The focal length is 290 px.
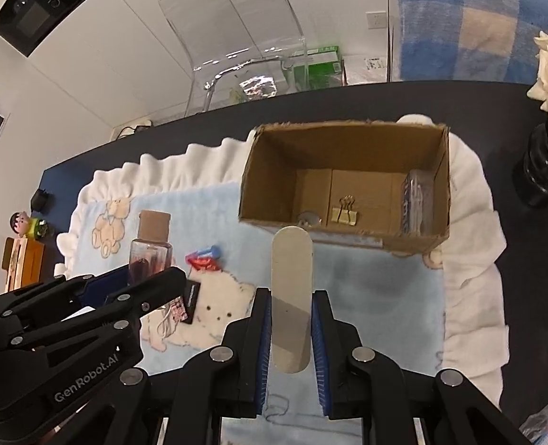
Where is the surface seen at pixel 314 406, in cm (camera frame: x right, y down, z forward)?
(5.0, 23.8, 32.2)

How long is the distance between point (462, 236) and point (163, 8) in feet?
3.695

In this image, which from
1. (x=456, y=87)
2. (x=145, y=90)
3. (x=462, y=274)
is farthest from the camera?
(x=145, y=90)

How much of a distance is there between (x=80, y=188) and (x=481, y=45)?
3.435 feet

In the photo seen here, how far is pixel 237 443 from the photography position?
1.098 ft

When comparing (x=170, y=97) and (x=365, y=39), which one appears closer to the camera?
(x=365, y=39)

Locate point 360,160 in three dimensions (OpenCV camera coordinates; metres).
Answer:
(0.107, -0.078, 0.351)

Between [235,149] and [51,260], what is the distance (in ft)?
2.062

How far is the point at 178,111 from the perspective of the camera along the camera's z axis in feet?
5.760

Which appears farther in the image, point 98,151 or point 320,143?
point 98,151

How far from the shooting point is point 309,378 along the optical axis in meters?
0.337

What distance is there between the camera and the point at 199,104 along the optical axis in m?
1.059

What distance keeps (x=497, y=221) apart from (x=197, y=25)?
1.164 meters

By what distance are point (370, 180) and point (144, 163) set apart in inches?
16.75

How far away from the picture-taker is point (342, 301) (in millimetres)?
354

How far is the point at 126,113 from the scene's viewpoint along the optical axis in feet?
5.746

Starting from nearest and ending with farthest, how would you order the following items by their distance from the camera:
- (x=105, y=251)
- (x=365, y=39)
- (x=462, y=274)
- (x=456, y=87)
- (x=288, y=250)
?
1. (x=288, y=250)
2. (x=462, y=274)
3. (x=456, y=87)
4. (x=105, y=251)
5. (x=365, y=39)

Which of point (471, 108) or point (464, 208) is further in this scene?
point (471, 108)

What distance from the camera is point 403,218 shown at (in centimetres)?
33.4

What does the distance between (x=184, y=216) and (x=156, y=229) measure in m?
0.338

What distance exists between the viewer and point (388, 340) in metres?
0.316

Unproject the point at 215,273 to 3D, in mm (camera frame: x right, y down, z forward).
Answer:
(-89, 77, 437)

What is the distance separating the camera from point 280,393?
343 mm
